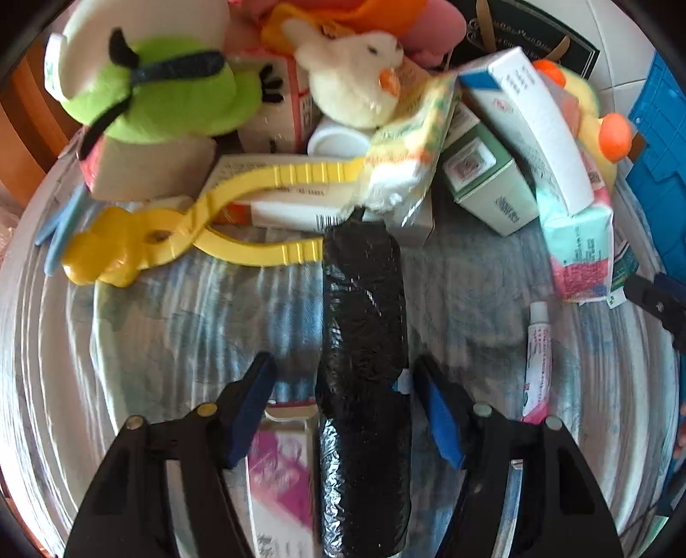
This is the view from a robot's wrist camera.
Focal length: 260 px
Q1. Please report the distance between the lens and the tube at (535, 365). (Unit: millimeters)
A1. Depth: 111 millimeters.

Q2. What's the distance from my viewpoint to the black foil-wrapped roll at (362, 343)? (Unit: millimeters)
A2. It's roughly 95 millimeters from the lens.

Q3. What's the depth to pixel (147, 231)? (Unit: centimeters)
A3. About 12.1 centimeters.

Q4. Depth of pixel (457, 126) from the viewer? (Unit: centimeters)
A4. Roughly 10.2 centimeters.

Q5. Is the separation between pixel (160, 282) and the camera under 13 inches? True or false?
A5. True.

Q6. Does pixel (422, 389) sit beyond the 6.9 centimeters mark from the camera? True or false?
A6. True.

